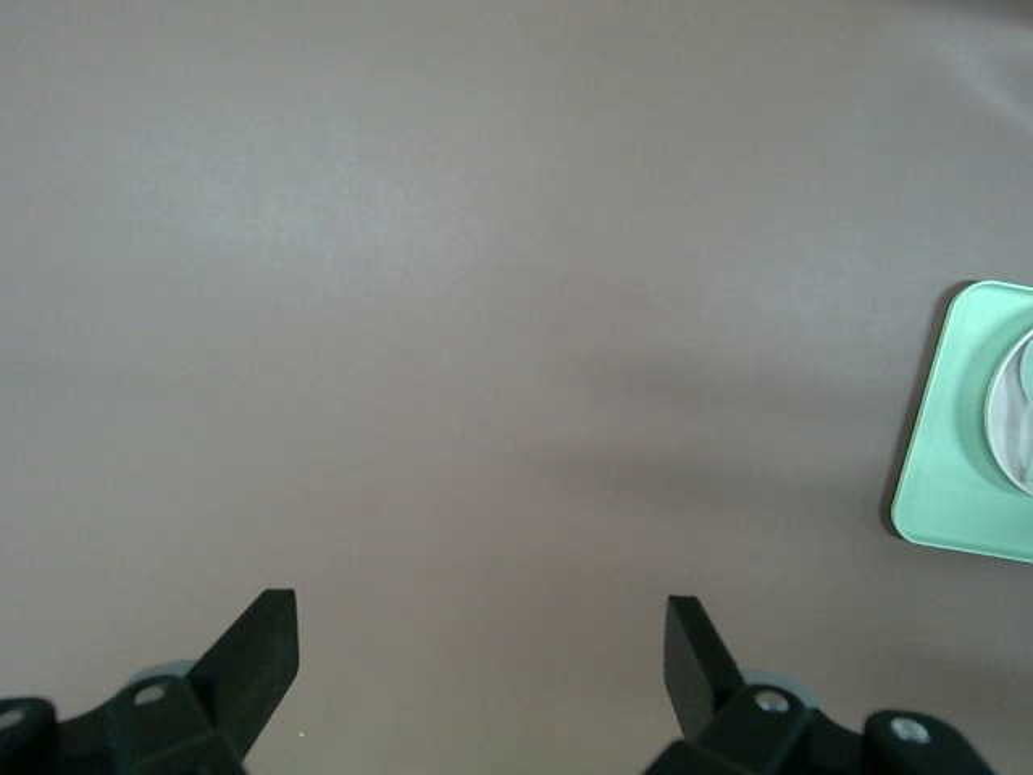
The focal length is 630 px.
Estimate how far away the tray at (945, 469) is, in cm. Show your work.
True size ≈ 26.1 cm
Edges: (961, 289), (961, 549)
Size in the image = 549 − 289 = 260 px
Depth = focal length × true size ÷ size in the image = 630 × 26.1 ÷ 260 = 63.2 cm
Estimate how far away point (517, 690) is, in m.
0.65
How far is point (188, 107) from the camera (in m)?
0.56
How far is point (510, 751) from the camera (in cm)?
66.1
